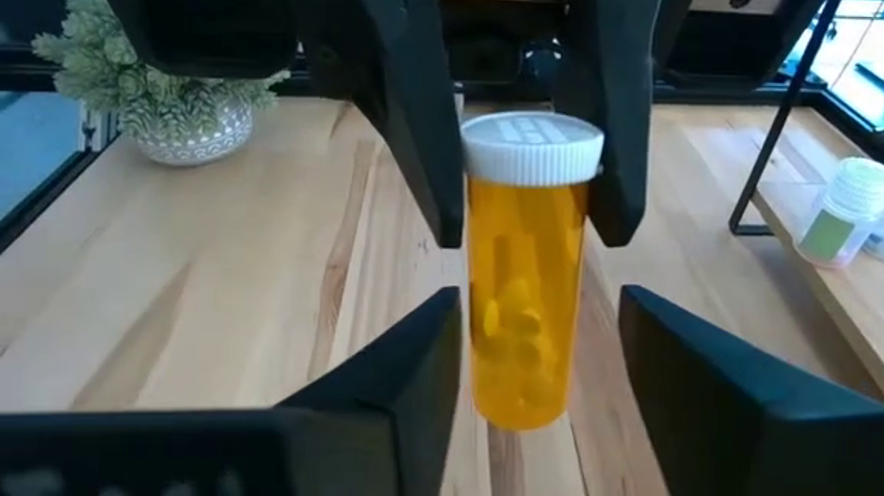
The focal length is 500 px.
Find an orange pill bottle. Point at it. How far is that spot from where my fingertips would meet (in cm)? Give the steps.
Where the fingertips would meet: pixel (549, 304), depth: about 10.9 cm
Orange pill bottle: pixel (531, 149), depth: about 8.4 cm
Forward = object depth - fingertip depth = 8.4 - 10.9 = -2.5 cm
Right of the fingertips: about -0.6 cm
Down from the fingertips: about -3.0 cm
Distance = sqrt(forward^2 + right^2 + down^2) = sqrt((-2.5)^2 + (-0.6)^2 + (-3.0)^2) = 4.0 cm
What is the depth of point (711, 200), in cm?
43.1
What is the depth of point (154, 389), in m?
0.262
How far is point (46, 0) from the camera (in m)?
0.492
